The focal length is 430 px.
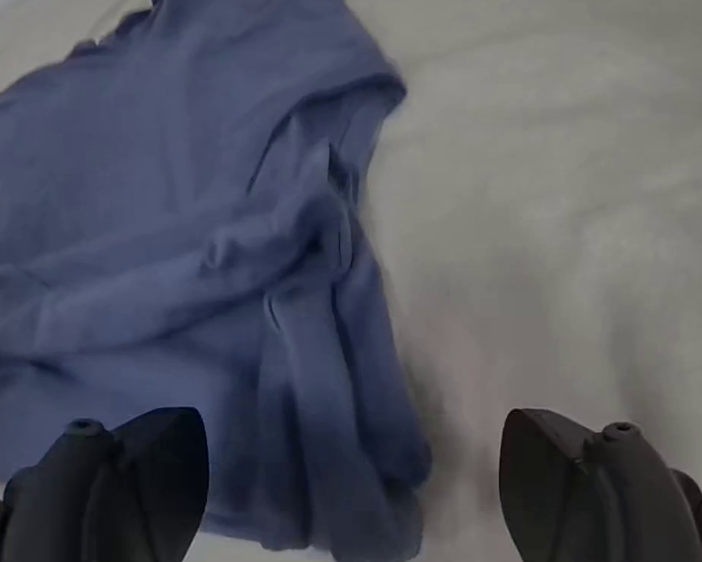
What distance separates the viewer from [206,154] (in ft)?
0.83

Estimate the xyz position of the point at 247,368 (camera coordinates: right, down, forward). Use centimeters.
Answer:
(-4.5, 3.9, 18.4)

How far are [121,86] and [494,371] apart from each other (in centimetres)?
37.1

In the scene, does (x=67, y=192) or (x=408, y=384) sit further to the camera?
(x=67, y=192)

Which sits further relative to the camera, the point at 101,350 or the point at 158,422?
the point at 101,350

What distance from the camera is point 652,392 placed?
0.12m

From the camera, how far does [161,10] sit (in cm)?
35.4

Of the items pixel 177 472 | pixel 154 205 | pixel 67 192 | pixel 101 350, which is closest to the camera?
pixel 177 472

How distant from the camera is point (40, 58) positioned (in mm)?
372

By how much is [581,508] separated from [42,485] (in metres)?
0.12

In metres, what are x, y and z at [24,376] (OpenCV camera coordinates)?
(-0.181, 0.060, 0.194)

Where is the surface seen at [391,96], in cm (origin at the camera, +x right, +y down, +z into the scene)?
(2.1, -9.2, 20.2)

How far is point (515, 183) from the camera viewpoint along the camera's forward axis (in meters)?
0.17

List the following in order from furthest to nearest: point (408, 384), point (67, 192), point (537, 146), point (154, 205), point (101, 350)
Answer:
point (67, 192)
point (154, 205)
point (101, 350)
point (537, 146)
point (408, 384)

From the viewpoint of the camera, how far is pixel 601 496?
75 millimetres

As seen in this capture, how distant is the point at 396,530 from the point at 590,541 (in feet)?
0.24

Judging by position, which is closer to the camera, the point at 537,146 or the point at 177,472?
the point at 177,472

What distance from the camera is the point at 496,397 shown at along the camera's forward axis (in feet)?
0.44

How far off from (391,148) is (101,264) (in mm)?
171

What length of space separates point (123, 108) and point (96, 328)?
211 millimetres

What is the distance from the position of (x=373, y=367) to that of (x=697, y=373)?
0.12 metres

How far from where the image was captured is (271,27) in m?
0.30

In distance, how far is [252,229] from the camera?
7.62 inches
